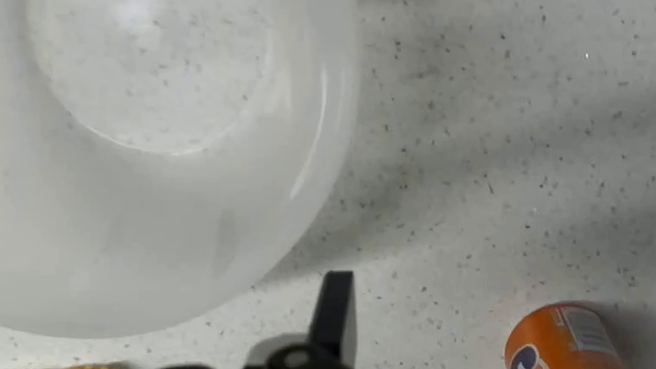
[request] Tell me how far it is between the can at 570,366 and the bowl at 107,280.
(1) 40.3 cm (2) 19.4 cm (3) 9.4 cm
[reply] 2
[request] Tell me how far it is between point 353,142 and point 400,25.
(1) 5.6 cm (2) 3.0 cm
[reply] 1
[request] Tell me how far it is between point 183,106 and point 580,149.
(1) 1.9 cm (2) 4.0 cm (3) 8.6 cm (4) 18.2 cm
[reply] 4
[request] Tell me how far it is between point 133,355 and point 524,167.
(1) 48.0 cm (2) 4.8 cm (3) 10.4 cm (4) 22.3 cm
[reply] 4
